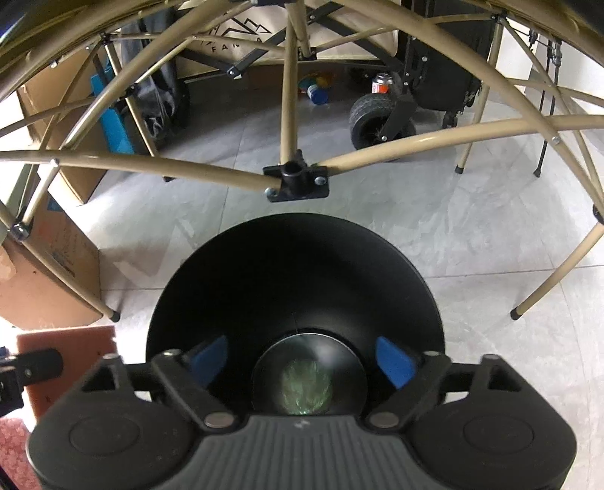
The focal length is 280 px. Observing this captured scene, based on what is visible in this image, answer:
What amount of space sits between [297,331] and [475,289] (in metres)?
0.362

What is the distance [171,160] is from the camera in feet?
0.601

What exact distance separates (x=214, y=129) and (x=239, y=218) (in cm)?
46.3

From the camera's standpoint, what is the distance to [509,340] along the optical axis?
1.392 ft

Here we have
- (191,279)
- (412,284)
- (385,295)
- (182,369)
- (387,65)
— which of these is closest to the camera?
(182,369)

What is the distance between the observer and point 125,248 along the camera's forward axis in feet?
1.967

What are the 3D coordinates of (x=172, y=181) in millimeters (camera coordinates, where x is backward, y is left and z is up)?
(-711, 375, 258)

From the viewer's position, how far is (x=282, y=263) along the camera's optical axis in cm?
28.4

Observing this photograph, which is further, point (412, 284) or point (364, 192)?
point (364, 192)

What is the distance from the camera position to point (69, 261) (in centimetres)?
43.7

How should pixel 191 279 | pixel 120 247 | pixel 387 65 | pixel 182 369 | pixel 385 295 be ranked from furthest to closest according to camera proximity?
pixel 120 247 → pixel 387 65 → pixel 385 295 → pixel 191 279 → pixel 182 369

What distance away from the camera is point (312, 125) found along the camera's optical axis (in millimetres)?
802

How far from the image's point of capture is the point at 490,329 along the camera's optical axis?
0.442 metres

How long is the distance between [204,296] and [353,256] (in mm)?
143

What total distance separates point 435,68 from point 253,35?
46.7 centimetres

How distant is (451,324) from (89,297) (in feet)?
2.215

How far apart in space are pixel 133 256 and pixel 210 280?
1.534ft

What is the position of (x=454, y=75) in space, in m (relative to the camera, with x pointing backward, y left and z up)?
(-0.568, -0.429, 0.561)

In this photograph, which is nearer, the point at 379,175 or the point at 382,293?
the point at 382,293

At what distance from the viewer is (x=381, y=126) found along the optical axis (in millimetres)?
607

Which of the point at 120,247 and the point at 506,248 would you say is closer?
the point at 506,248

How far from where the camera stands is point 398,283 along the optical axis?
0.227 m

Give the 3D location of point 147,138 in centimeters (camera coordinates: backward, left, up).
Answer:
(-57.9, 40.1, 34.4)
